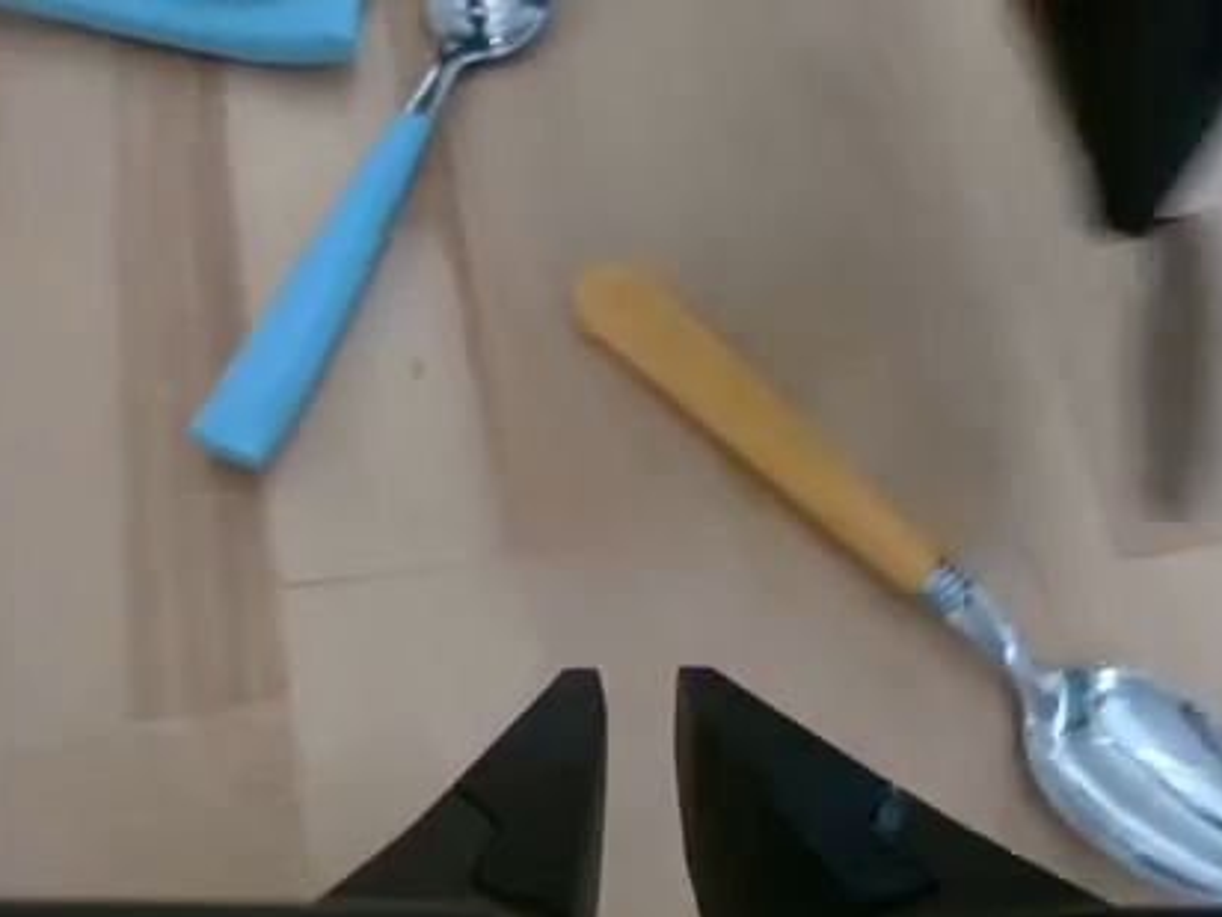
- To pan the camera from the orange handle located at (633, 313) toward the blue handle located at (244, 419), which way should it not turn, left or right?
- right
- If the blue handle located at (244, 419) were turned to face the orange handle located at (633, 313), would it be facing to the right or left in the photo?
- right
